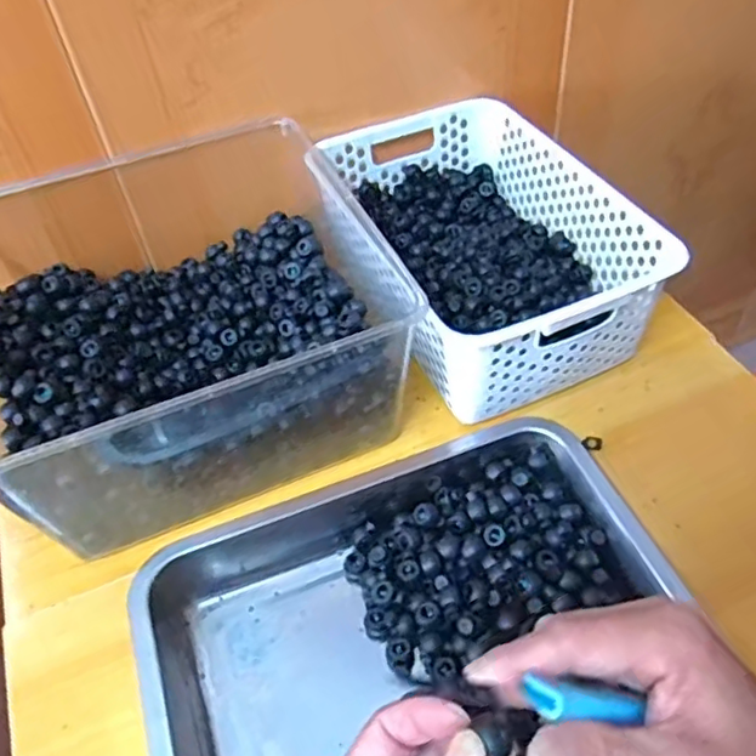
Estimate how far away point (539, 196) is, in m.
0.573
